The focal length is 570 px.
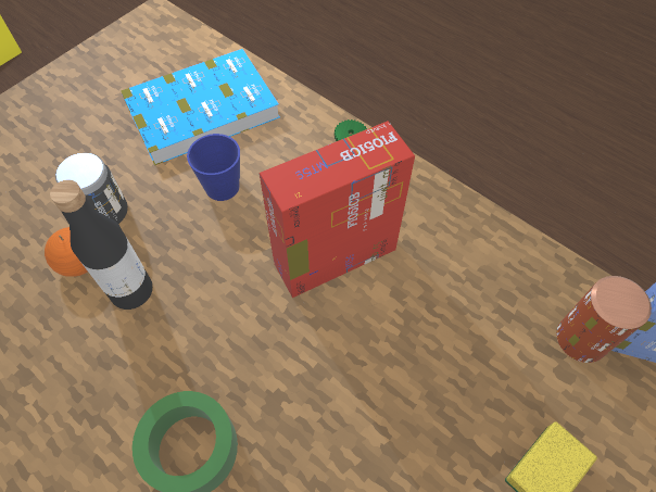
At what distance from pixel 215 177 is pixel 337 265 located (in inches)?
8.36

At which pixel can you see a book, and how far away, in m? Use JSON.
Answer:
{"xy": [200, 104], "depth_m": 0.921}

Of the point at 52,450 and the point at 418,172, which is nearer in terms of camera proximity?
the point at 52,450

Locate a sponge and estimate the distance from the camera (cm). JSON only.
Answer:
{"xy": [551, 468], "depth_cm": 63.9}

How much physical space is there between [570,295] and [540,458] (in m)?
0.239

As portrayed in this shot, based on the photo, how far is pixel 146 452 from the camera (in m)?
0.629

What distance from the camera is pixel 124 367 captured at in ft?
2.388

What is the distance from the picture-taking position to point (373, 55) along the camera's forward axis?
7.123 ft

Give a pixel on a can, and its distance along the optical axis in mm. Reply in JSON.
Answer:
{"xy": [603, 318], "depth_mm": 636}

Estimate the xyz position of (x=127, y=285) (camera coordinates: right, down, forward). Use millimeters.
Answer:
(-255, 50, 719)

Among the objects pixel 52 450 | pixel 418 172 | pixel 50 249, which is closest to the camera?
pixel 52 450

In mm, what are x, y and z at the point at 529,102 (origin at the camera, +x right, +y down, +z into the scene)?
(724, -515, 2047)

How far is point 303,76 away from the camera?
211.5cm

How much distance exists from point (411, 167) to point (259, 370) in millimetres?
319

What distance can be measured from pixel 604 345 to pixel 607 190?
1.340 m

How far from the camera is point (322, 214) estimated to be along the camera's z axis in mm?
640

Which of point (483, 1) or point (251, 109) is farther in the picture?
point (483, 1)

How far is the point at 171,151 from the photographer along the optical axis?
89.2 cm

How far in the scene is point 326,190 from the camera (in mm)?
611

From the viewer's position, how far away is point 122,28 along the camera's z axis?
3.487ft

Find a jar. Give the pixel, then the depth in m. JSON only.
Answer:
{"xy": [95, 184], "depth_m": 0.753}
